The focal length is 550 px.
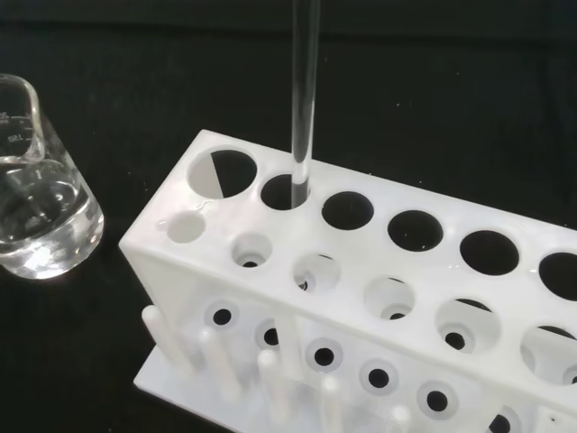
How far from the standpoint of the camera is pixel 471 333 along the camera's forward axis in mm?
276

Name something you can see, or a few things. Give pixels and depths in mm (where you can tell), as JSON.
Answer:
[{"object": "rod", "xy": [302, 100], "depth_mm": 192}, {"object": "rack", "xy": [361, 299], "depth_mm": 201}, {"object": "beaker", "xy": [41, 199]}]

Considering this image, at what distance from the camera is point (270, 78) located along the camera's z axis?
41.5 cm

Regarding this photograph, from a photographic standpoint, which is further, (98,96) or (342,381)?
(98,96)

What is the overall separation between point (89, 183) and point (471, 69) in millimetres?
280

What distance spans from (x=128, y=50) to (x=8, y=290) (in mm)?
220

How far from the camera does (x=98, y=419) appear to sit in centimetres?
27.3

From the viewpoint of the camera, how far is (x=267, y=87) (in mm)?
410

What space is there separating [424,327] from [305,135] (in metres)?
0.081

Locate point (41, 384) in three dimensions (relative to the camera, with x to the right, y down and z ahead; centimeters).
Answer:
(-12.8, 8.6, 28.6)

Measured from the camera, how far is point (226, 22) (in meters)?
0.461

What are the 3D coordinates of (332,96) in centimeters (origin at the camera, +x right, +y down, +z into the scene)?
(3.0, -8.8, 39.9)

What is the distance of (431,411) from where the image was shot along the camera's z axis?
0.256 metres

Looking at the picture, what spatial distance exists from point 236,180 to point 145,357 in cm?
11.8

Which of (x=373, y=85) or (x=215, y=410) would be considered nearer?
(x=215, y=410)

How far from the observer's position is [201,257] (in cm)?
21.7

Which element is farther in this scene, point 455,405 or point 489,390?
point 455,405

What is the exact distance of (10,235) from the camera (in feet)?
0.977
